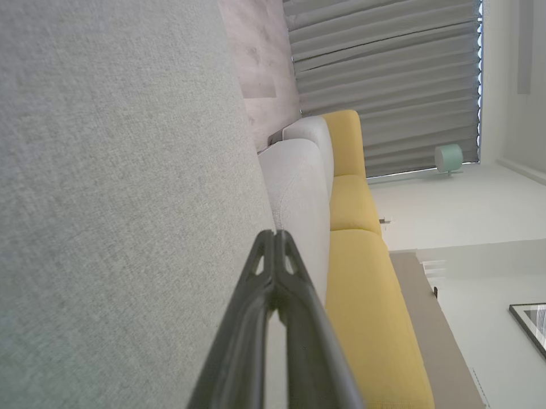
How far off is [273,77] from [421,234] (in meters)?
1.669

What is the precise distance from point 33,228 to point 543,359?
1961mm

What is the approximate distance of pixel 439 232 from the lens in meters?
2.053

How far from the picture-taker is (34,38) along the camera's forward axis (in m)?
0.117

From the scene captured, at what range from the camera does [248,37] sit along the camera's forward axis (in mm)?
1696

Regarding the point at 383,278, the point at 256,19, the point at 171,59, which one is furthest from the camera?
the point at 256,19

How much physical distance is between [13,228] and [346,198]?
7.234 ft

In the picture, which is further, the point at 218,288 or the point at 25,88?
the point at 218,288

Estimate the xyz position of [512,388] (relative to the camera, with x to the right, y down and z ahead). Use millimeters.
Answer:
(1080, 832, 1160)

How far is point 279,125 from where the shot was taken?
2.228m

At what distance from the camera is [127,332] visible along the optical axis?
139 millimetres

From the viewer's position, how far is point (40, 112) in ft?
0.376

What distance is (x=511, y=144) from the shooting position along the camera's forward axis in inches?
120.77

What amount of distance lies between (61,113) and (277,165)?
2.687 feet

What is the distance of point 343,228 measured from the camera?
1.800m

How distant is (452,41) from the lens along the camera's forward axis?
9.849 ft

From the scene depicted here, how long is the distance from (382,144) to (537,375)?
2.809 meters

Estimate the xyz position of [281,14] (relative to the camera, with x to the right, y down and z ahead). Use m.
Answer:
(0.094, -2.014, 2.983)

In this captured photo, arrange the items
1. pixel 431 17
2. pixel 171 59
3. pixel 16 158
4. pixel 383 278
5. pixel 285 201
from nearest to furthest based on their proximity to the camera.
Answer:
1. pixel 16 158
2. pixel 171 59
3. pixel 285 201
4. pixel 383 278
5. pixel 431 17

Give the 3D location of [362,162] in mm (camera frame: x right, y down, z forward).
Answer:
(907, -425, 2854)

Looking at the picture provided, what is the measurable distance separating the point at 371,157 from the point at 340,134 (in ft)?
3.361

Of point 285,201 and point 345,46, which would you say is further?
point 345,46
